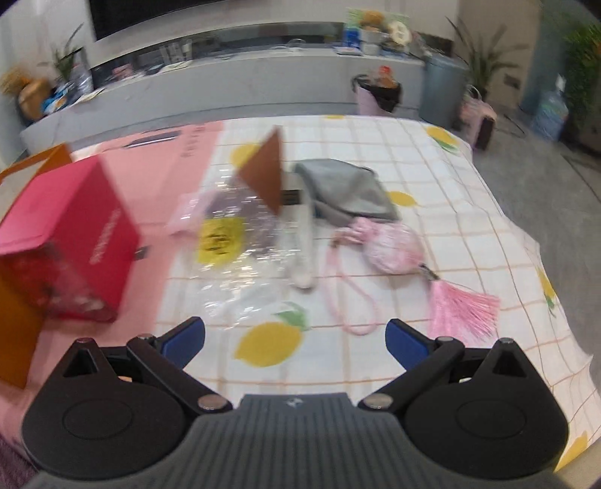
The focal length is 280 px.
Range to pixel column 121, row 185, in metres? Around 0.358 m.
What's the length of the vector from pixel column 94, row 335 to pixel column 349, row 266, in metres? I get 0.265 m.
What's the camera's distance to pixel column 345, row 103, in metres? 1.430 m or so.
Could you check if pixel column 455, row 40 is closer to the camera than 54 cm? no
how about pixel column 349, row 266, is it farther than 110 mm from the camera yes
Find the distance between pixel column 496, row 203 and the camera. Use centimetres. Looks like 31.7 cm.
